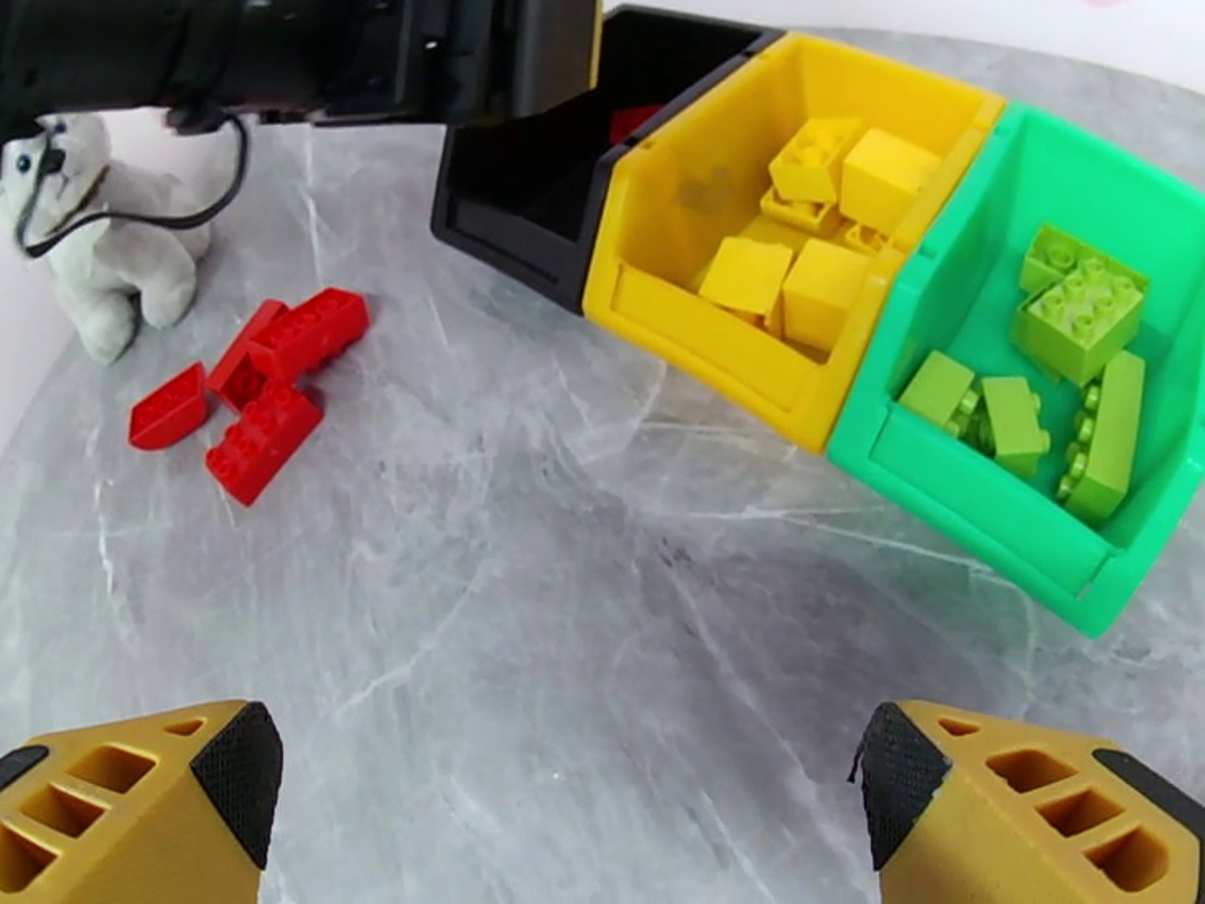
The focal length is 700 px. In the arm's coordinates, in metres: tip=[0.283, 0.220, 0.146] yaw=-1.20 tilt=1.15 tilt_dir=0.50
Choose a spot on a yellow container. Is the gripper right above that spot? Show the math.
Yellow container: pixel (662, 290)
Where the gripper would land: (692, 807)
Gap right in the image ≈ 0.012 m (measured parallel to the ground, though from here the point appears left of the landing spot)
Gap up in the image ≈ 0.182 m
Image right, in the arm's axes = (cos(yaw), sin(yaw)) = (cos(-1.20), sin(-1.20)) = (0.362, -0.932)
Image up, in the arm's axes = (-sin(yaw), cos(yaw)) = (0.932, 0.362)
Move = gap right × image right + gap up × image up = 0.012 × (0.362, -0.932) + 0.182 × (0.932, 0.362) = (0.174, 0.055) m
Goal = tip + move = (0.283, 0.220) + (0.174, 0.055) = (0.457, 0.275) m
Length of the move = √(0.174² + 0.055²) = 0.182 m
Lined up (within 0.02 m)? 0.182 ≥ 0.02, so no
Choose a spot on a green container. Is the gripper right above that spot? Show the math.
Green container: pixel (958, 461)
Where the gripper would land: (692, 807)
Gap right in the image ≈ 0.100 m
Gap up in the image ≈ 0.086 m
Image right, in the arm's axes = (cos(yaw), sin(yaw)) = (cos(-1.20), sin(-1.20)) = (0.362, -0.932)
Image up, in the arm's axes = (-sin(yaw), cos(yaw)) = (0.932, 0.362)
Move = gap right × image right + gap up × image up = 0.100 × (0.362, -0.932) + 0.086 × (0.932, 0.362) = (0.116, -0.062) m
Goal = tip + move = (0.283, 0.220) + (0.116, -0.062) = (0.399, 0.158) m
Length of the move = √(0.116² + (-0.062)²) = 0.132 m
Lined up (within 0.02 m)? 0.132 ≥ 0.02, so no
